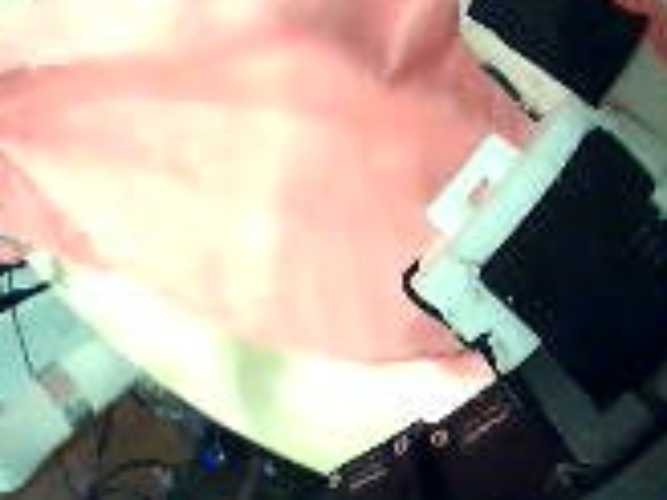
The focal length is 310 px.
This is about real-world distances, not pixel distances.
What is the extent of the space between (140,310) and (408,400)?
26.8cm

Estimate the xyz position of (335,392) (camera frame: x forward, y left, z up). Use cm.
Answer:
(23.3, -0.2, -11.1)

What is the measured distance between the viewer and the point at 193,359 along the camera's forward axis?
0.288 metres

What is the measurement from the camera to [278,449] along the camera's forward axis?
314 mm

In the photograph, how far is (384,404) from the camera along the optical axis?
0.223m

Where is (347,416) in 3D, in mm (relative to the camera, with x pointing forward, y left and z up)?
(244, -12, -139)

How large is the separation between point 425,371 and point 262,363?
12.9 cm

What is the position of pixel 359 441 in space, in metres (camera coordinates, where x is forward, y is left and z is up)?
(0.255, -0.024, -0.171)

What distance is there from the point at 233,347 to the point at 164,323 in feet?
0.281

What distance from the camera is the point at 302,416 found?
265 millimetres

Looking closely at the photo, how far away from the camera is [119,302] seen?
301 mm

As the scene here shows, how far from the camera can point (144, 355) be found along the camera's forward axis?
1.090 feet

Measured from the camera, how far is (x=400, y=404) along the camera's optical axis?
21.7cm

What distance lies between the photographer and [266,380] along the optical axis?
0.257 meters

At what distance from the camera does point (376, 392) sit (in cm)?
21.9
